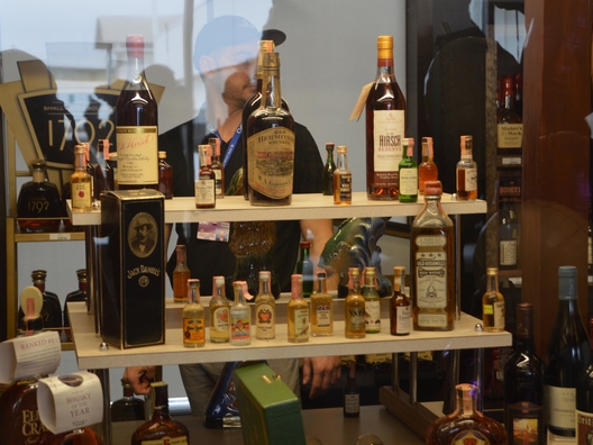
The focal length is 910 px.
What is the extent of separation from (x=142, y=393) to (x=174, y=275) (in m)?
0.33

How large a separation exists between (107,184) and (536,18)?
47.6 inches

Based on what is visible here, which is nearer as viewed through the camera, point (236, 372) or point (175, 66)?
point (236, 372)

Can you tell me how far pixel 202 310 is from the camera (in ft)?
6.33

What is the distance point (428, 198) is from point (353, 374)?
65 centimetres

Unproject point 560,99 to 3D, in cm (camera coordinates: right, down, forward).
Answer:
(69, -32, 242)

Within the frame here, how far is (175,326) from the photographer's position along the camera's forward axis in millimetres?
2114

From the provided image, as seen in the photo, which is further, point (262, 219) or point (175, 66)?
point (175, 66)

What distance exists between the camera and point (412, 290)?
2096mm

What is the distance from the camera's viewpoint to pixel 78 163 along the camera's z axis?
200 centimetres

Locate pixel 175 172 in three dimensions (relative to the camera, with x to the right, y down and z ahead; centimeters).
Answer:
(-32, -13, 239)

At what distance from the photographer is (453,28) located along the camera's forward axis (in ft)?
8.35

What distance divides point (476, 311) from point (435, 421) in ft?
2.03

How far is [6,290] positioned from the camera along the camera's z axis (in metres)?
2.33

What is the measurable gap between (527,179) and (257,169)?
0.85 metres

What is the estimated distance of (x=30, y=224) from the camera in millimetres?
2310

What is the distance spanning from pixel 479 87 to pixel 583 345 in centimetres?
78

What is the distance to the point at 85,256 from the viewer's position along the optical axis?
2302 millimetres

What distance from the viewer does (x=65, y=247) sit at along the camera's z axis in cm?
233

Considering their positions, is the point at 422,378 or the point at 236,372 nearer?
the point at 236,372

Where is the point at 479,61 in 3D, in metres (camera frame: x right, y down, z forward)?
(0.51, -0.45, 2.56)
